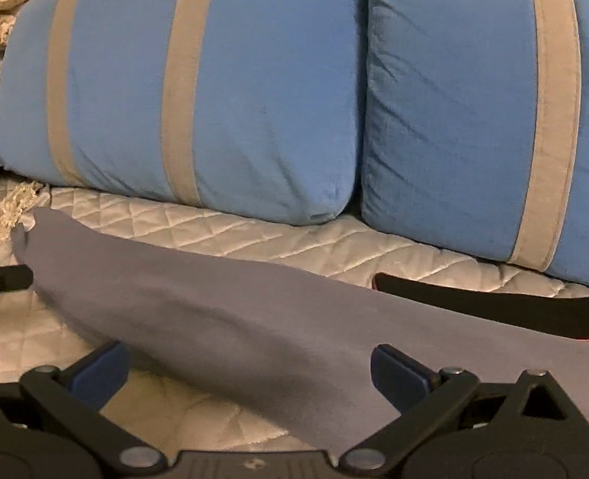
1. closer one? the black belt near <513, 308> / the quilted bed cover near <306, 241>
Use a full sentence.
Comparing the black belt near <513, 308> with the quilted bed cover near <306, 241>, the nearer to the camera is the black belt.
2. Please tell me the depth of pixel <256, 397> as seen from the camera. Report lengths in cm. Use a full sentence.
Pixel <256, 397> sits 24.3 cm from the camera.
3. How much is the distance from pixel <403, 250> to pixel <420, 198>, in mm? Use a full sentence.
Between pixel <403, 250> and pixel <420, 198>, the distance is 55 mm.
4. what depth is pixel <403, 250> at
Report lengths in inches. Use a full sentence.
The distance from the camera to pixel <403, 250> is 14.9 in.
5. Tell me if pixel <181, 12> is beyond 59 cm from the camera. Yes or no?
no
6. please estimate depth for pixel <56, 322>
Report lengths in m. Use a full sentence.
Looking through the camera, pixel <56, 322> is about 0.326 m away.
